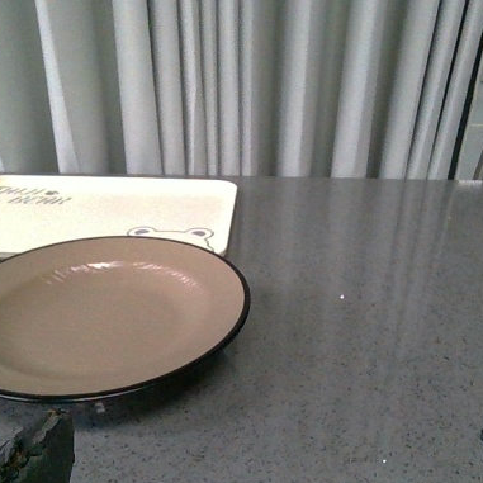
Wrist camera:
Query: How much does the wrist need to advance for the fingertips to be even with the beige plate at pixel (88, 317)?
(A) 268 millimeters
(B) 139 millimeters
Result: (A) 268 millimeters
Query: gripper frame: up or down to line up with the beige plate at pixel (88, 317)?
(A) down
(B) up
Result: (A) down
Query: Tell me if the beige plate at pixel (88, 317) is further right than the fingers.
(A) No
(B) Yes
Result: (A) No
